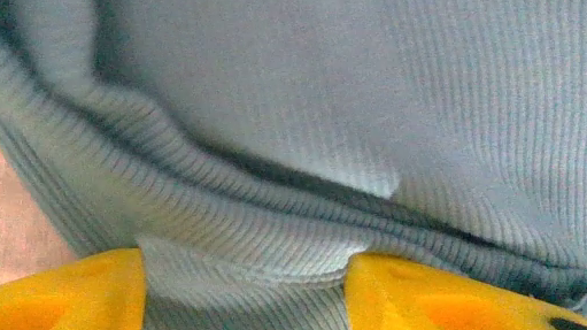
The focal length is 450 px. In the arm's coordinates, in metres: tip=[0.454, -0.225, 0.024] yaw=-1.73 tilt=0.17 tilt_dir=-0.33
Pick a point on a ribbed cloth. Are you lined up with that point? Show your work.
Ribbed cloth: pixel (325, 36)
Spot straight below the gripper: (245, 274)
Gap right in the picture ≈ 0.014 m
Gap up in the picture ≈ 0.049 m
Picture right, in the arm's axes = (cos(yaw), sin(yaw)) = (cos(-1.73), sin(-1.73)) = (-0.159, -0.987)
Picture up, in the arm's axes = (-sin(yaw), cos(yaw)) = (0.987, -0.159)
Move = gap right × picture right + gap up × picture up = 0.014 × (-0.159, -0.987) + 0.049 × (0.987, -0.159) = (0.046, -0.022) m
Target = tip + move = (0.454, -0.225) + (0.046, -0.022) = (0.500, -0.247) m
Length of the move = √(0.046² + (-0.022)²) = 0.051 m
Lined up (within 0.02 m)? 0.051 ≥ 0.02, so no
